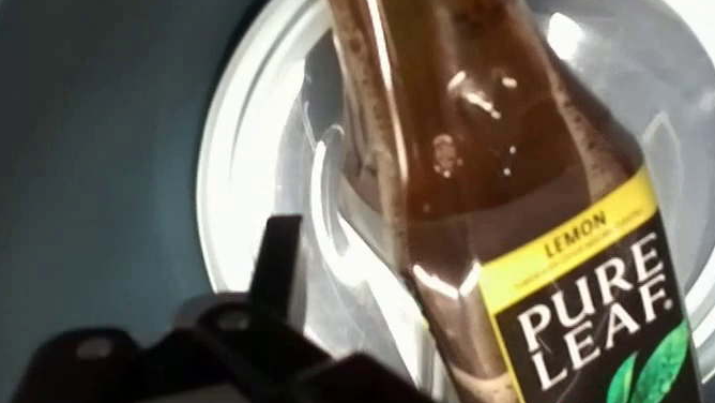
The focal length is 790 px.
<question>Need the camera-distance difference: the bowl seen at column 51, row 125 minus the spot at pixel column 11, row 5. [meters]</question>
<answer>about 0.025 m</answer>
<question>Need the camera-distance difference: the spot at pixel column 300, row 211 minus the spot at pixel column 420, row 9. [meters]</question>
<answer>about 0.105 m</answer>
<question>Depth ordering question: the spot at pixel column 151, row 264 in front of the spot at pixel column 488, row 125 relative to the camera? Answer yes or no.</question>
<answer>no</answer>
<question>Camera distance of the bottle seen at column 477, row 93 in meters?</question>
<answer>about 0.160 m</answer>
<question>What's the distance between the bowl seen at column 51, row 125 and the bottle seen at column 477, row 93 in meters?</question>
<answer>about 0.101 m</answer>
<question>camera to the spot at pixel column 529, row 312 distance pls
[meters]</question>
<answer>about 0.169 m</answer>
